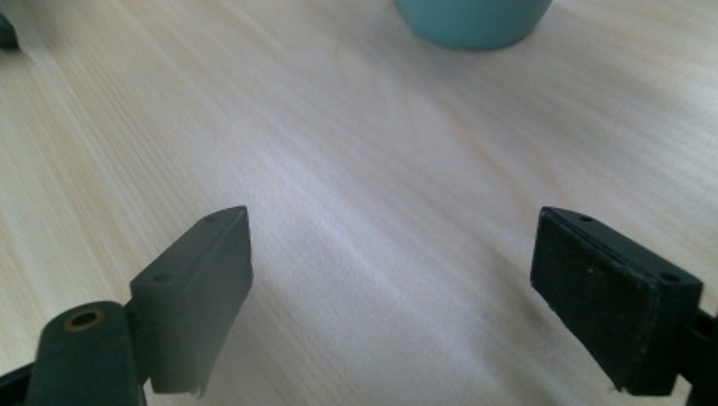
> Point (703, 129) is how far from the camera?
14 cm.
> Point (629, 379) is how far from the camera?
7 cm.
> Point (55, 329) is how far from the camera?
6 cm.
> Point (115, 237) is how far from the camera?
12 cm.
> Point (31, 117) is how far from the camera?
15 cm.
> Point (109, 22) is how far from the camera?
17 cm.
